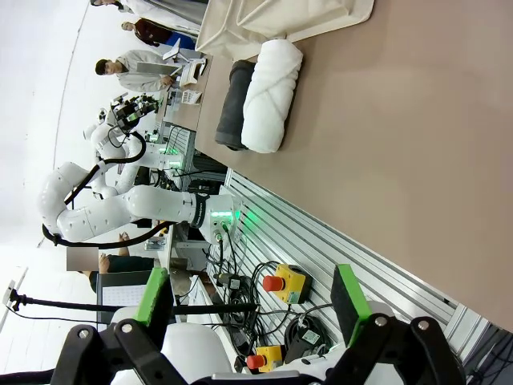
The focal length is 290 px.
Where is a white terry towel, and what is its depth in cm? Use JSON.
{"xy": [269, 95], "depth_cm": 50.6}
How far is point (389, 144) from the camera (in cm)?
33.3
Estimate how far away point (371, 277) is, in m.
0.507
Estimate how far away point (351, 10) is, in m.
0.367
